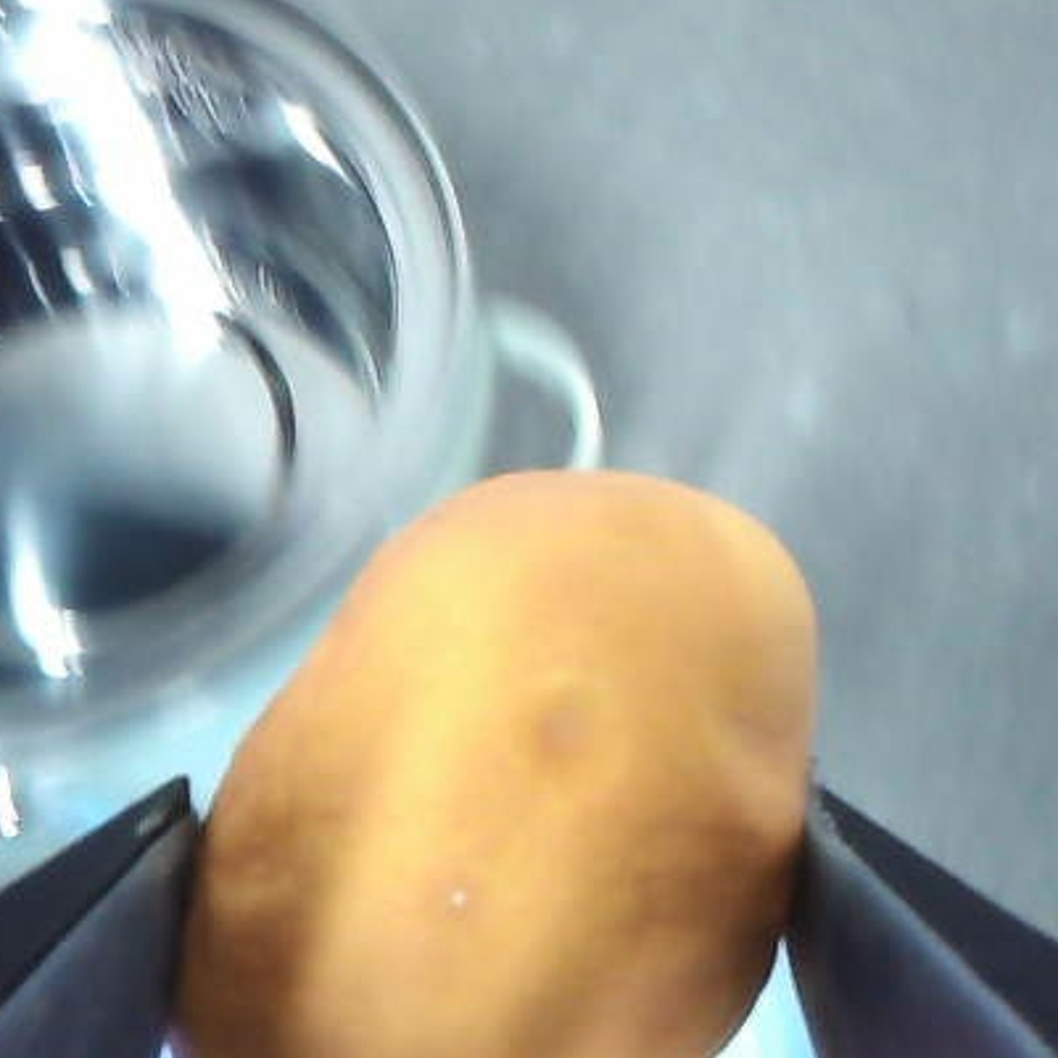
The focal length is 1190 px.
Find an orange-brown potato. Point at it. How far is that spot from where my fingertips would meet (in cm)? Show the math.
Where the fingertips would meet: at (487, 808), depth ≈ 13.4 cm
Orange-brown potato: at (505, 835), depth ≈ 10.1 cm
Ahead = object depth - fingertip depth = 10.1 - 13.4 = -3.3 cm
Right of the fingertips ≈ 0.2 cm
Down from the fingertips ≈ -0.4 cm
Straight-line distance = sqrt(ahead^2 + right^2 + down^2) = sqrt((-3.3)^2 + 0.2^2 + (-0.4)^2) = 3.3 cm
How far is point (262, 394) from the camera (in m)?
0.387
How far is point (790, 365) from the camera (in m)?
0.434
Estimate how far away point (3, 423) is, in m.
0.387
